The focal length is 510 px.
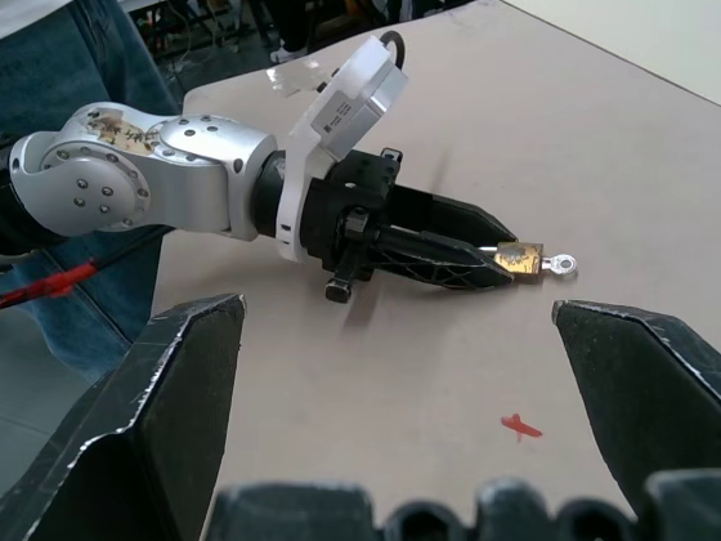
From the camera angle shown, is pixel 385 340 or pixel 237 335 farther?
pixel 385 340

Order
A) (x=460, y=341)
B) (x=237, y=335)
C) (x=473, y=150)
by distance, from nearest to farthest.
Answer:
1. (x=237, y=335)
2. (x=460, y=341)
3. (x=473, y=150)

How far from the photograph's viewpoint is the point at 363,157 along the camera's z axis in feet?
0.85

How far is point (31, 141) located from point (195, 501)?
25.9cm

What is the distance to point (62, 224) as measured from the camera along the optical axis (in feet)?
0.88

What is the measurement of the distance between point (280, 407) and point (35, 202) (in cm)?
16.4

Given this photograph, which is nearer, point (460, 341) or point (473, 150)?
point (460, 341)

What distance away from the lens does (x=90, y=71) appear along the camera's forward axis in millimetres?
506

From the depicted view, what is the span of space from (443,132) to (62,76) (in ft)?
1.20

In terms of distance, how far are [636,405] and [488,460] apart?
0.12 metres

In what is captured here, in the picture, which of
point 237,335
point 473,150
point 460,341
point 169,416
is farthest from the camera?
point 473,150

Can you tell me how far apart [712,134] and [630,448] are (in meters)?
0.30

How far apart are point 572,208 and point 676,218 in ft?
0.17

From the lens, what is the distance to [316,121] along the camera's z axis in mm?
225

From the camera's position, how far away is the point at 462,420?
0.655 ft

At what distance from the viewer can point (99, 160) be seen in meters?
0.25

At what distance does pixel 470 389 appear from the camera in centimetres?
20.9

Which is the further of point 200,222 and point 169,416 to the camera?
point 200,222

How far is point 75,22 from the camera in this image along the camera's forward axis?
0.49 meters

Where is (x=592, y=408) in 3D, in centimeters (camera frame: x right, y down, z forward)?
(4.1, 2.4, 8.8)

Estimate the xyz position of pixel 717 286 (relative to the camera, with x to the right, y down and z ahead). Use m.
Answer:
(0.154, 0.007, 0.217)

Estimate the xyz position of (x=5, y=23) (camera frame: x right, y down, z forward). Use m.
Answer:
(-0.283, -0.197, 0.413)

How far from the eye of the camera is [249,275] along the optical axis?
0.30 metres
